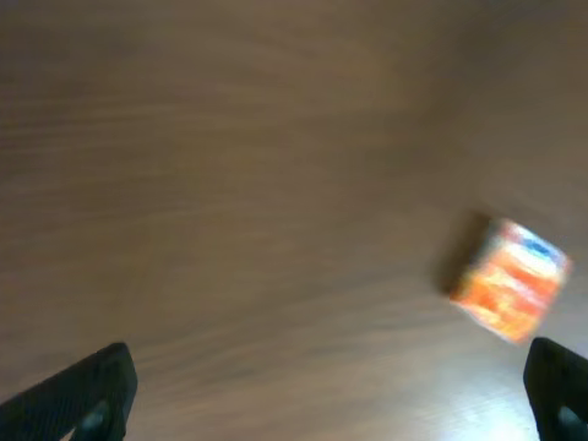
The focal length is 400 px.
distance from the spot at pixel column 206, row 369 to the spot at pixel column 56, row 325, in centimetres? -> 9.5
distance from the spot at pixel column 508, row 228 to the spot at pixel column 59, row 250, in centimetres? -> 29.7
distance from the spot at pixel column 551, row 33 to the spot at pixel column 528, row 132, in centimetres? -> 8.8
What's the depth of the spot at pixel column 56, row 325 in this frame, in centimetres? -> 25.9
Does the spot at pixel column 206, row 369 sit beyond the 10cm mark from the camera? -> Yes
Tell me the distance from the viewpoint to the spot at pixel column 508, row 228. Give it in centimetres. -> 26.7
If I'm looking through this camera, how far away is the spot at pixel column 137, row 120, in centimetres? -> 27.0
